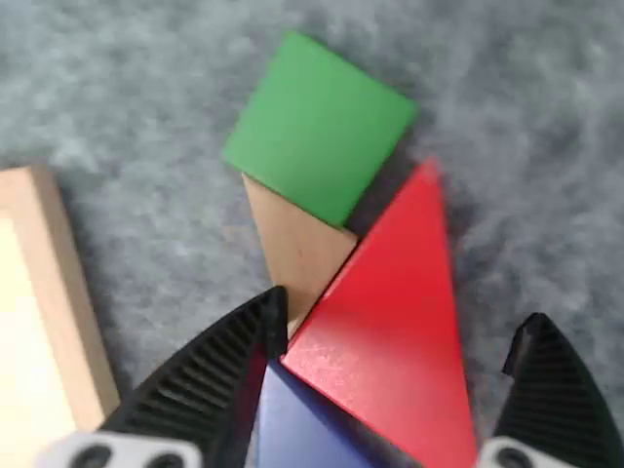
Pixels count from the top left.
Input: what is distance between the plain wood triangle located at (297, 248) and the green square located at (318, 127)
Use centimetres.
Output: 3.2 cm
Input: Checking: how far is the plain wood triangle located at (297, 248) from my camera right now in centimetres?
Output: 11.8 cm from the camera.
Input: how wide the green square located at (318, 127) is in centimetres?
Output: 3.5 cm wide.
